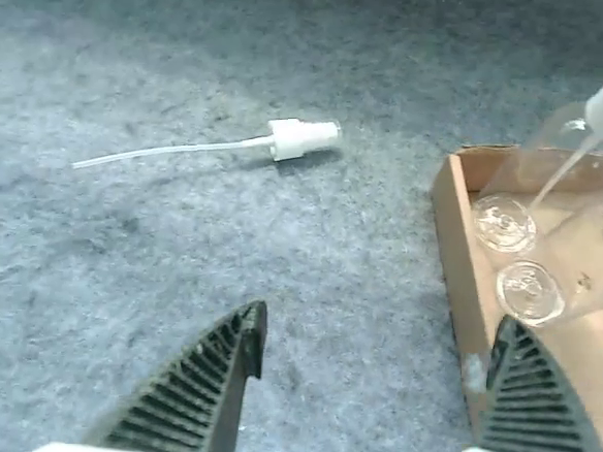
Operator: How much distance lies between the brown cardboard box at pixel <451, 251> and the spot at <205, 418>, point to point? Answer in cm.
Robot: 18.7 centimeters
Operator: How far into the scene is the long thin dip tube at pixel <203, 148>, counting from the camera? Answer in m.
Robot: I'd say 0.283 meters.
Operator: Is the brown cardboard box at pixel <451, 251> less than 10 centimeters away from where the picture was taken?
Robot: No
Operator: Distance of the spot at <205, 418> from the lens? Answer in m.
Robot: Roughly 0.088 meters.
